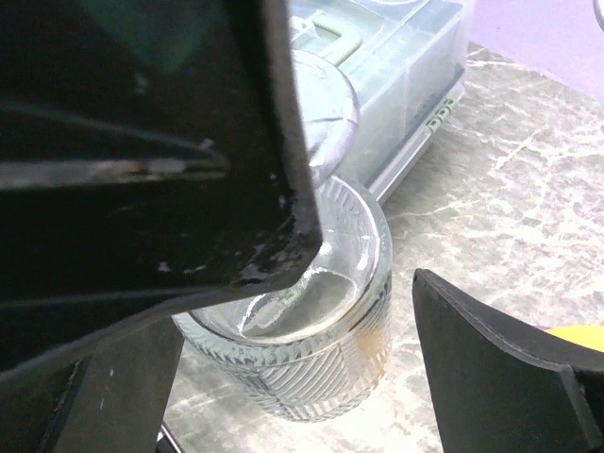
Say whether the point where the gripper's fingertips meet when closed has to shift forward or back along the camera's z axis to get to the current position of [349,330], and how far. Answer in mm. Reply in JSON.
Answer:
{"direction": "back", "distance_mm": 44}

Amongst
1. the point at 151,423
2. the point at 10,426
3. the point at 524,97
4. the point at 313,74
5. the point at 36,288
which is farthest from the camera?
the point at 524,97

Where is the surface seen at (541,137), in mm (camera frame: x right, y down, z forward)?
(332, -124, 552)

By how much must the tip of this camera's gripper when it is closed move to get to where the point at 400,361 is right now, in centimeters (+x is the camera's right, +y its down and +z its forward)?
(9.7, 11.5, 24.8)

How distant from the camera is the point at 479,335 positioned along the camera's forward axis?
0.085 metres

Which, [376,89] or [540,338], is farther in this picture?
[376,89]

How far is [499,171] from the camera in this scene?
0.523m

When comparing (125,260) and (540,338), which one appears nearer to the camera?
(125,260)

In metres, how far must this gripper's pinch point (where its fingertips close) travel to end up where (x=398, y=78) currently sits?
0.247

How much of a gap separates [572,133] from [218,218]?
64.7 cm

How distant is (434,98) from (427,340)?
35.5 centimetres

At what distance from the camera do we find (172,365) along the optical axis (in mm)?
129

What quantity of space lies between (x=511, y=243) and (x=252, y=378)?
43.7 centimetres

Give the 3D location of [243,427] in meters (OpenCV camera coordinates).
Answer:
(-0.054, 0.184, 0.374)

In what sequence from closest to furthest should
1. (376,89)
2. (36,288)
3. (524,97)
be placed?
(36,288) < (376,89) < (524,97)

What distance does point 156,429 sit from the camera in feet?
0.383

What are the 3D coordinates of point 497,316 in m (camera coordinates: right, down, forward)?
(0.047, 0.022, 0.096)

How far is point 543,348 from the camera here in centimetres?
7.5

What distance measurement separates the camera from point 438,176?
0.525 metres

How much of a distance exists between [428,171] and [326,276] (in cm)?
45.8

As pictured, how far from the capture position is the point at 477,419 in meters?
0.087

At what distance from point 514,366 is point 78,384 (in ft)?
0.264

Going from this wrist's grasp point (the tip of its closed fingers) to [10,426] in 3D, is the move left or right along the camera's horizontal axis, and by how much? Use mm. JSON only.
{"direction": "left", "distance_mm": 44}

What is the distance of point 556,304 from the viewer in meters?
0.419

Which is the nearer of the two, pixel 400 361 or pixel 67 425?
pixel 67 425

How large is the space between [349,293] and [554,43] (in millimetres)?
673

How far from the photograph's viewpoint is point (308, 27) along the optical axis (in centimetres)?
35.1
